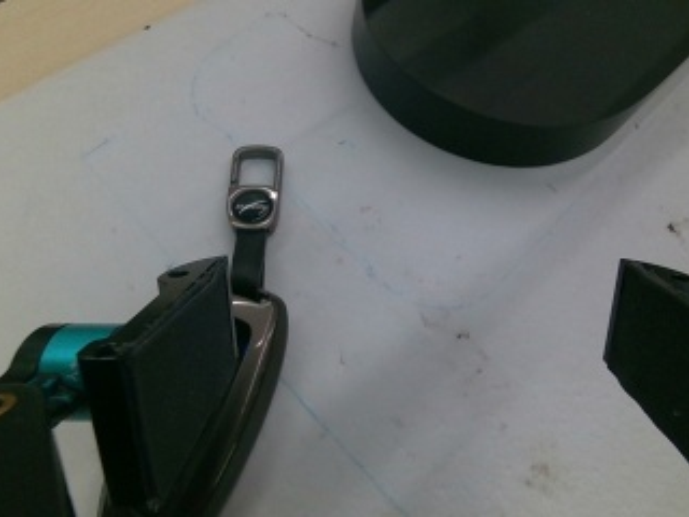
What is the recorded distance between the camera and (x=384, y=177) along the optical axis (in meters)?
0.21

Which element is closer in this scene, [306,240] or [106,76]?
[306,240]

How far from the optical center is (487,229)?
20.0 cm

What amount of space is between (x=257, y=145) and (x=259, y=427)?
121mm

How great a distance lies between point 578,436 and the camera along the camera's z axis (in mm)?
168

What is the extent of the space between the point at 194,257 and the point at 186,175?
39 millimetres

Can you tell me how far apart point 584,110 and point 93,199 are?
0.23m

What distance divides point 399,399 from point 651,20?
262 mm

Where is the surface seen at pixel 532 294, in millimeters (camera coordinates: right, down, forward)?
(78, 15, 189)

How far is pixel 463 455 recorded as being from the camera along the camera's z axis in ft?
0.54

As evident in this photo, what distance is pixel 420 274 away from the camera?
0.19 metres

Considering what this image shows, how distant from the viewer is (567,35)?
0.817 ft

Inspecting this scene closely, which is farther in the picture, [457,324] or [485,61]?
[485,61]

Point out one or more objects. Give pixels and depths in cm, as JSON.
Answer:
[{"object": "dark key fob", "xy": [246, 324], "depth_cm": 16.2}, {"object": "black oval tray", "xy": [545, 74], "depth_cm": 23.7}, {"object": "metal clip", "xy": [255, 182], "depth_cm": 20.5}]

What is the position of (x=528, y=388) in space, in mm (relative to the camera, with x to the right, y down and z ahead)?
(70, 50, 174)

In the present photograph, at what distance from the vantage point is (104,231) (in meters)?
0.19

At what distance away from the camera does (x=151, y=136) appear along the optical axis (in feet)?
0.70

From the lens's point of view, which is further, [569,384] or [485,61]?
[485,61]
